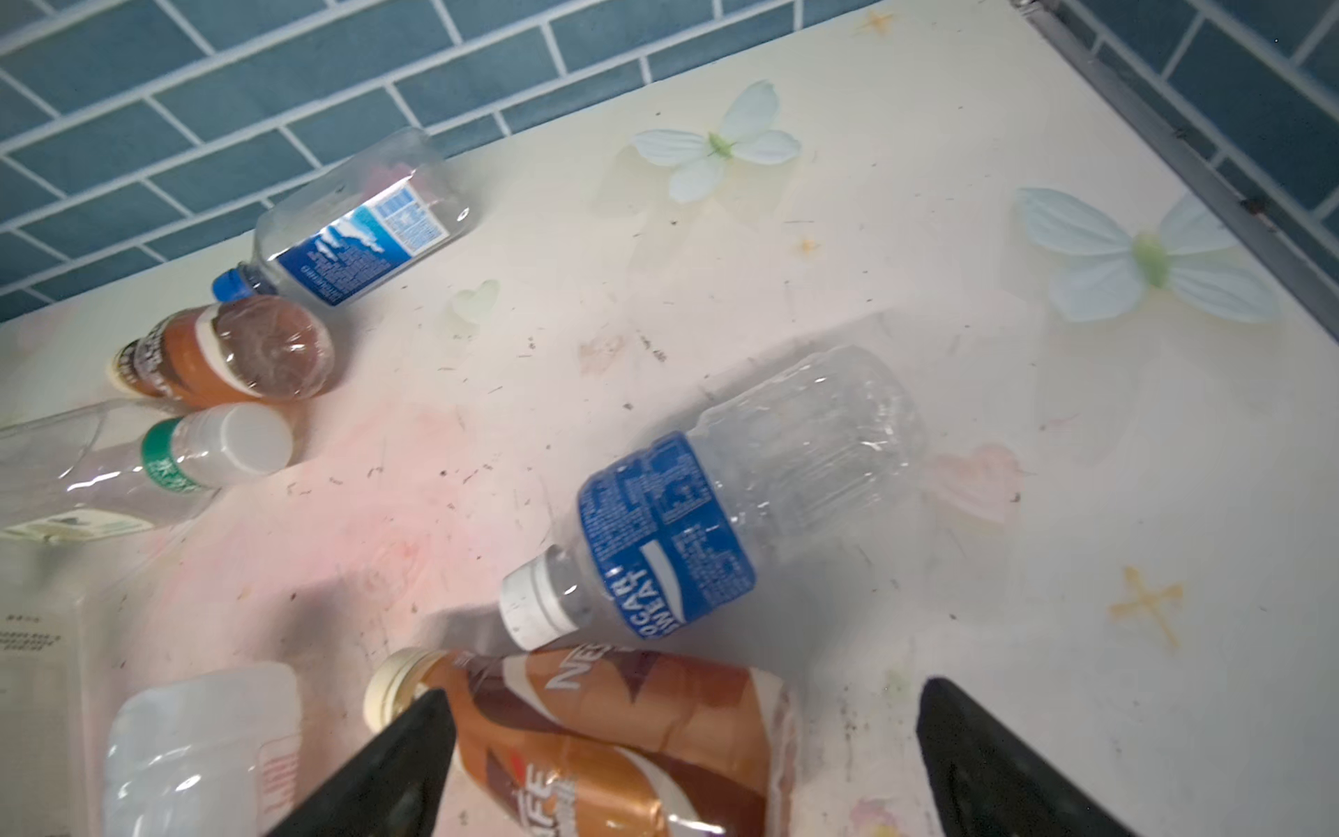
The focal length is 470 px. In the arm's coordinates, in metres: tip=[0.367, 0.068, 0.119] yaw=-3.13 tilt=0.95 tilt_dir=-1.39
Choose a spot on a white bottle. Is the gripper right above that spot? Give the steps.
White bottle: pixel (206, 736)
Where the gripper would land: (717, 703)
Offset right in the picture ~ -0.195 m
Offset up in the picture ~ -0.009 m
Picture right, in the arm's axes = (cos(yaw), sin(yaw)) = (cos(-3.13), sin(-3.13)) = (-1.000, -0.012)
Picture up, in the arm's axes = (-sin(yaw), cos(yaw)) = (0.012, -1.000)
Move = offset right * picture right + offset up * picture up = -0.195 * (-1.000, -0.012) + (-0.009) * (0.012, -1.000) = (0.195, 0.011) m
Goal = tip + move = (0.367, 0.068) + (0.195, 0.011) = (0.562, 0.079) m
Distance to move = sqrt(0.195**2 + 0.011**2) = 0.195 m
Lined up (within 0.02 m)? 0.195 >= 0.02, so no
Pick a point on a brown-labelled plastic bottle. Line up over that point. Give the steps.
Brown-labelled plastic bottle: pixel (248, 350)
Where the gripper would land: (717, 703)
Offset right in the picture ~ -0.248 m
Offset up in the picture ~ 0.160 m
Picture right, in the arm's axes = (cos(yaw), sin(yaw)) = (cos(-3.13), sin(-3.13)) = (-1.000, -0.012)
Picture up, in the arm's axes = (-sin(yaw), cos(yaw)) = (0.012, -1.000)
Move = offset right * picture right + offset up * picture up = -0.248 * (-1.000, -0.012) + 0.160 * (0.012, -1.000) = (0.250, -0.157) m
Goal = tip + move = (0.367, 0.068) + (0.250, -0.157) = (0.617, -0.089) m
Distance to move = sqrt(0.250**2 + (-0.157)**2) = 0.295 m
Lined up before the move (within 0.02 m)? 0.295 >= 0.02, so no
